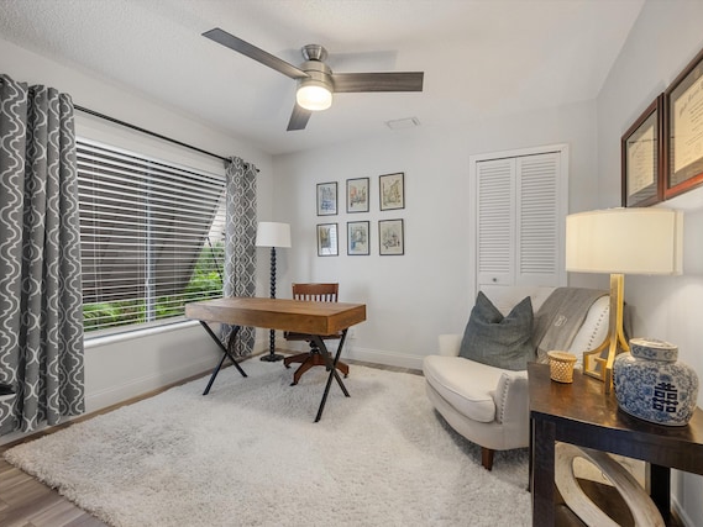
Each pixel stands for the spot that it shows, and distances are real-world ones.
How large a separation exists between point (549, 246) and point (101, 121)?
3630mm

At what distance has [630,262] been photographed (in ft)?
3.65

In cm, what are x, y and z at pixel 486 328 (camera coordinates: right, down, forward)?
(91, 44, 225)

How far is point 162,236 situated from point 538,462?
3188 mm

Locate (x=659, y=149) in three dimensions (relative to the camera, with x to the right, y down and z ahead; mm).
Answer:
(1385, -511, 1477)

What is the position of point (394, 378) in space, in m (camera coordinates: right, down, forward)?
(0.40, 1.04, 3.05)

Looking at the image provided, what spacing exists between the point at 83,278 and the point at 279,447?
192 cm

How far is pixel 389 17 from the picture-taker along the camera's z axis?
5.89ft

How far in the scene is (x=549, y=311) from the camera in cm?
222

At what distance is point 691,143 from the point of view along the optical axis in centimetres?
122

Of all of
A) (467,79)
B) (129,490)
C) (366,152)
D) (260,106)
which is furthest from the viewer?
(366,152)

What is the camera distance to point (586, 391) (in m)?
1.25

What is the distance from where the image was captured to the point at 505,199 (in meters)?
2.96

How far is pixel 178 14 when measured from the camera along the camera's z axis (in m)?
1.83

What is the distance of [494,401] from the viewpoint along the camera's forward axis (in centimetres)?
167

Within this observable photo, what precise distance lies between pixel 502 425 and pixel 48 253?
2814 millimetres

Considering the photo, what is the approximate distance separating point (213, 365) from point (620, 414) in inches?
132

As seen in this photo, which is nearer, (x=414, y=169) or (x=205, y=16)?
(x=205, y=16)

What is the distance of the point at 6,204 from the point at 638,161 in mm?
3482

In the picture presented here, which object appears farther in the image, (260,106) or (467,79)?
(260,106)

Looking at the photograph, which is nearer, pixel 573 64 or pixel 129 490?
pixel 129 490

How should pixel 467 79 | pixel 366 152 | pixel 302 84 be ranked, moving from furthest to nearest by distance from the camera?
pixel 366 152 → pixel 467 79 → pixel 302 84

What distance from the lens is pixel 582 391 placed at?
4.12 feet
